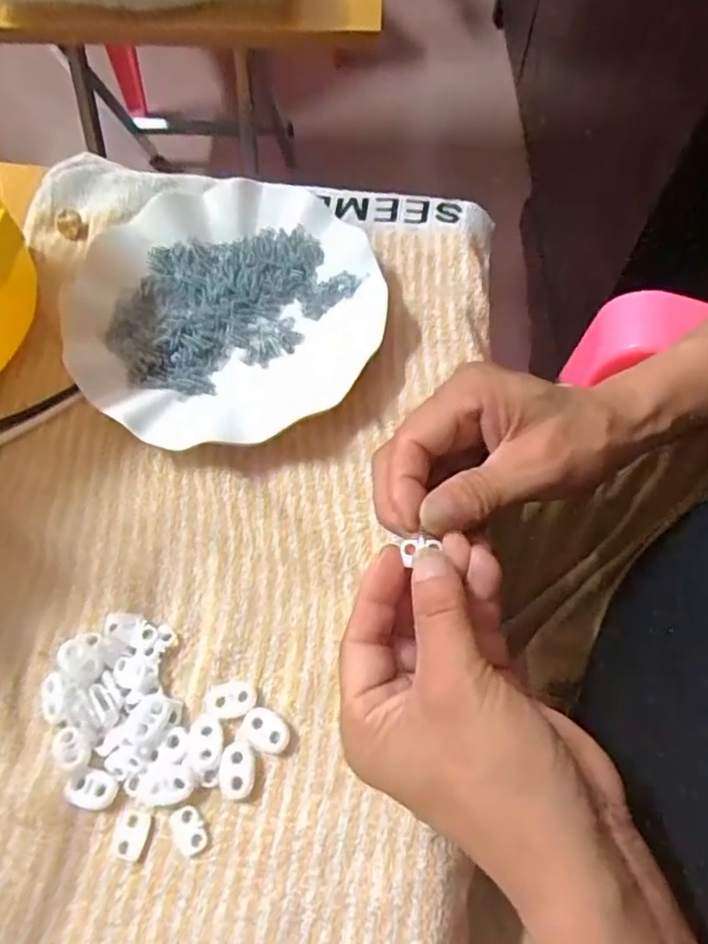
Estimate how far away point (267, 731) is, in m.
0.28
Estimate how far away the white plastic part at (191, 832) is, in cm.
26.6
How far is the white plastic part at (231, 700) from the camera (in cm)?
28.7
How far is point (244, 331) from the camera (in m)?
0.36
